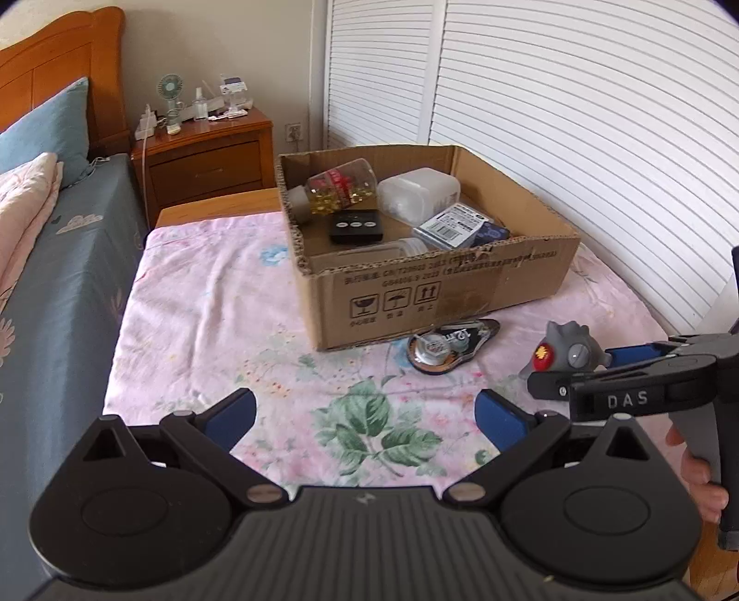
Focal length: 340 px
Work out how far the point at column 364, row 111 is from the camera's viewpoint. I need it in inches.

~42.0 inches

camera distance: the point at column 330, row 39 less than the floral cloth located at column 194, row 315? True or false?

false

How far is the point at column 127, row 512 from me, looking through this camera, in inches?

~1.7 inches

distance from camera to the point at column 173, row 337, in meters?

~0.260 meters

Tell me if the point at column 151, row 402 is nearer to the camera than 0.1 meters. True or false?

false

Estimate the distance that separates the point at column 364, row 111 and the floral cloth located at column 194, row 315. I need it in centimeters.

~106.7 centimeters

